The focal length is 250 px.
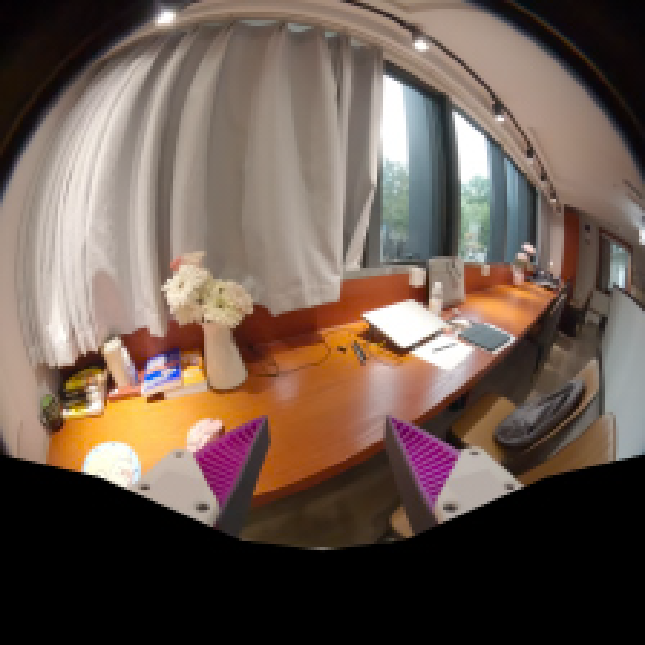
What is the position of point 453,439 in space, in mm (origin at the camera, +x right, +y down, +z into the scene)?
(526, 473, 836)

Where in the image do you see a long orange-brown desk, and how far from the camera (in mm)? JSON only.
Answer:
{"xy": [318, 390], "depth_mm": 706}

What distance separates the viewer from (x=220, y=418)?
0.580m

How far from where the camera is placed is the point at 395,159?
117.4 centimetres

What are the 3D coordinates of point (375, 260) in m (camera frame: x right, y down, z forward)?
(0.244, -0.283, 1.129)

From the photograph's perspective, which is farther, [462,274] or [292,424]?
[462,274]

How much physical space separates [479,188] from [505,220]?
53.9 centimetres

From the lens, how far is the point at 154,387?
1.950 feet

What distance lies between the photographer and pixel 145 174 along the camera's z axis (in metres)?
0.449

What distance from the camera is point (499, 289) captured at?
184.4 cm

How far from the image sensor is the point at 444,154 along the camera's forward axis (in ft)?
4.181

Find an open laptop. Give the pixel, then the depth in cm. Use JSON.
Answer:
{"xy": [407, 323], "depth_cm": 99.3}

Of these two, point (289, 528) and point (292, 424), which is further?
point (289, 528)

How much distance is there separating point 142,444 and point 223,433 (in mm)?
232

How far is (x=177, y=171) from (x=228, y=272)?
0.396 m

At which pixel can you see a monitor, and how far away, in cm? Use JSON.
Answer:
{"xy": [447, 283], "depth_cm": 131.8}

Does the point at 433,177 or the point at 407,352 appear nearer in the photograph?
the point at 407,352

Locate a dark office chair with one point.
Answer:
(551, 323)

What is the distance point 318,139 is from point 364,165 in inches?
9.80

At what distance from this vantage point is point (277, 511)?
3.113ft

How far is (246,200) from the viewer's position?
2.398 feet

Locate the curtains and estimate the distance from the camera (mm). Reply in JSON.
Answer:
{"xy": [203, 174], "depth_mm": 576}
